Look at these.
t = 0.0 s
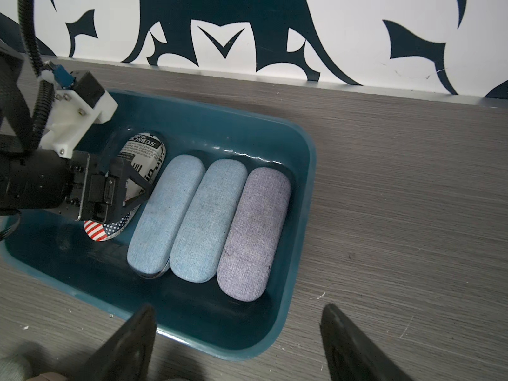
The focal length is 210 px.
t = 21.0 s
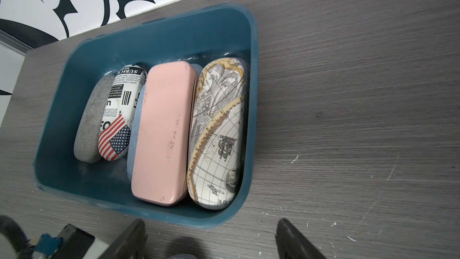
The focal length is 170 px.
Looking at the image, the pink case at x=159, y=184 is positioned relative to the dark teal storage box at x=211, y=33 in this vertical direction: down.
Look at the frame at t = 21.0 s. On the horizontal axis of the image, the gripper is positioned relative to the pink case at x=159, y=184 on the right.
